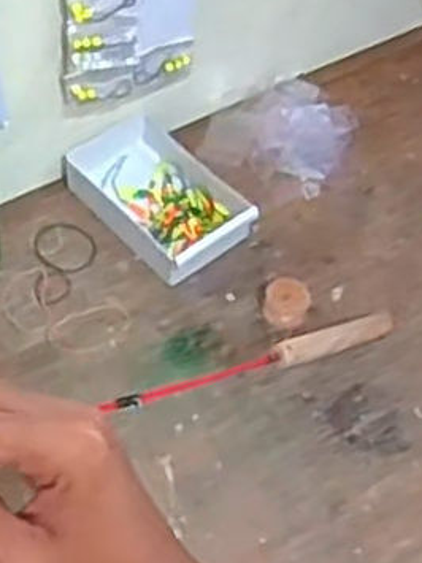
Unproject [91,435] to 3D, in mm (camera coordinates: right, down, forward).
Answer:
(-41, 53, 367)

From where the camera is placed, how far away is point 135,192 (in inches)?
33.75

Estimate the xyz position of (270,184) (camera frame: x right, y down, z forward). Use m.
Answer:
(0.048, -0.079, 0.879)

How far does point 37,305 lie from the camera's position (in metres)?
0.79

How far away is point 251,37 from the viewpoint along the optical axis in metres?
0.89

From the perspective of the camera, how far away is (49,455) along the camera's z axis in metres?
0.36

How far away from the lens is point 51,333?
77.5cm

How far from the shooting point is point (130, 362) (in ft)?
2.54

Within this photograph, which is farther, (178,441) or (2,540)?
(178,441)

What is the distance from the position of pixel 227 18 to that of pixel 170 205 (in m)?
0.15

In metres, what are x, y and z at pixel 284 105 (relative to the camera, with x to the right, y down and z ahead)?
(0.062, -0.149, 0.918)

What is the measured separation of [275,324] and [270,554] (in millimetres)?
176

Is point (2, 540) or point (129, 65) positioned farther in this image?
point (129, 65)

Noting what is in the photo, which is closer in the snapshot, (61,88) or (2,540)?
(2,540)

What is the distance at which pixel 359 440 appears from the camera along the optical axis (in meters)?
0.76

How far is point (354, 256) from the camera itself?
0.84 m

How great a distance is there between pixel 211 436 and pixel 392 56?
0.41 metres

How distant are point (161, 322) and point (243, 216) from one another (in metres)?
0.10

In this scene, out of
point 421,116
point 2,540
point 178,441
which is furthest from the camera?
point 421,116

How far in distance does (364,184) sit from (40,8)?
30.3cm

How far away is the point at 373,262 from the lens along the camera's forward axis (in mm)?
840

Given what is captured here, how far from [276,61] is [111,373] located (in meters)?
0.32

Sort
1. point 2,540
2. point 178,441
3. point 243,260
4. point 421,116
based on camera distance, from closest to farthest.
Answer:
1. point 2,540
2. point 178,441
3. point 243,260
4. point 421,116
